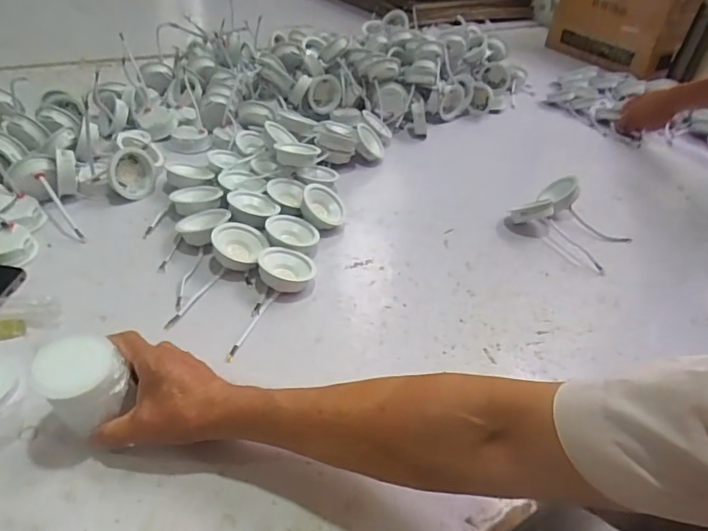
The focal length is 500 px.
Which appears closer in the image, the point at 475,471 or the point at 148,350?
the point at 475,471

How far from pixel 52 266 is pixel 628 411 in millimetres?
613

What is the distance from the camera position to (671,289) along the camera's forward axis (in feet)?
2.189

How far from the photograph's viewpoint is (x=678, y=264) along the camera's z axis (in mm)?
727

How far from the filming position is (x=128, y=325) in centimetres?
53.5

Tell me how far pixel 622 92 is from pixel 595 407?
3.942 feet

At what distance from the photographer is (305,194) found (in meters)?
0.687

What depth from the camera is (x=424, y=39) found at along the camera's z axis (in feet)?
3.340

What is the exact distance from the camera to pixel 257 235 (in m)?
0.640

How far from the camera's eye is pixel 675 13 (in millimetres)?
1260

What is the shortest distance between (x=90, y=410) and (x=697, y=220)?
91.1 cm

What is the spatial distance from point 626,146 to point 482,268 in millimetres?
623

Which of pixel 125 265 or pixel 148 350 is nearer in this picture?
pixel 148 350

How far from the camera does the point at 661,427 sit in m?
0.249

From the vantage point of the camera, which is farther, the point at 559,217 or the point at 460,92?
the point at 460,92

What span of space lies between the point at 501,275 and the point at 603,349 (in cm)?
15.5

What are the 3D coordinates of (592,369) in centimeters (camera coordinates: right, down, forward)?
(26.0, 11.4, 54.3)

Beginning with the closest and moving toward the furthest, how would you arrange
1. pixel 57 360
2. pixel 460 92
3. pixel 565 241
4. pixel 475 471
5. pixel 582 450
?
pixel 582 450
pixel 475 471
pixel 57 360
pixel 565 241
pixel 460 92

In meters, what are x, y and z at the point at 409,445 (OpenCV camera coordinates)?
(0.039, 0.124, 0.344)

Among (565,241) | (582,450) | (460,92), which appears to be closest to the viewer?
(582,450)

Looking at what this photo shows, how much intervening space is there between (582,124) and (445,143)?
0.346 meters

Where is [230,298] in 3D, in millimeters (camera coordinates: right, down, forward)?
(-144, 38, 580)

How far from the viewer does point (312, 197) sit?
0.694 m
